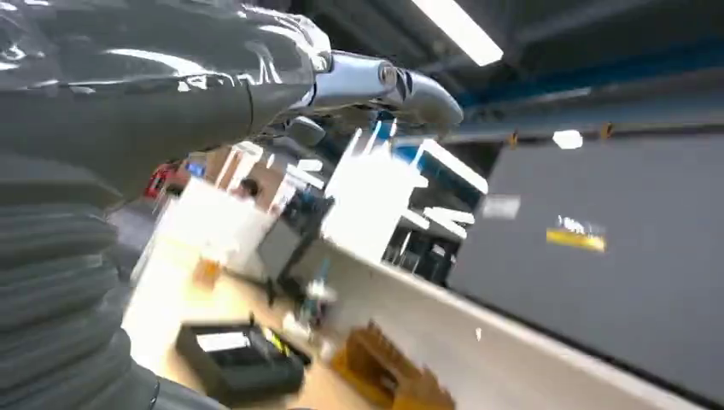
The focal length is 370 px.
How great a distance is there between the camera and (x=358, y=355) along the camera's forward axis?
2.352 ft

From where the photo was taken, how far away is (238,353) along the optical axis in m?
0.47

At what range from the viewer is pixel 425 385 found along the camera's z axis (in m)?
0.61
